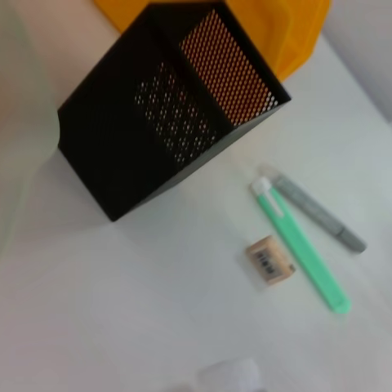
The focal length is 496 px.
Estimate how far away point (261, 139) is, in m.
0.456
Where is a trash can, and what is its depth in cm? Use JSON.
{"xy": [282, 25], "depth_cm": 32.3}
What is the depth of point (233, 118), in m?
0.312
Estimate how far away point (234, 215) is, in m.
0.378
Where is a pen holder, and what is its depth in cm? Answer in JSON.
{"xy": [166, 105], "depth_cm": 24.7}
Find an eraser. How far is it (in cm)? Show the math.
Pixel: (270, 260)
Edges: (256, 242), (283, 279)
Size in the image = sqrt((283 - 256)**2 + (279 - 242)**2) = 46 px
True size ~ 3.3 cm
Distance from the camera = focal length * true size / size in the image = 496 * 3.3 / 46 = 35.6 cm
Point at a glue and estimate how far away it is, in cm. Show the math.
Pixel: (319, 214)
Edges: (262, 166), (363, 251)
Size in the image = sqrt((363 - 262)**2 + (251 - 166)**2) = 132 px
True size ~ 12.6 cm
Distance from the camera = focal length * true size / size in the image = 496 * 12.6 / 132 = 47.3 cm
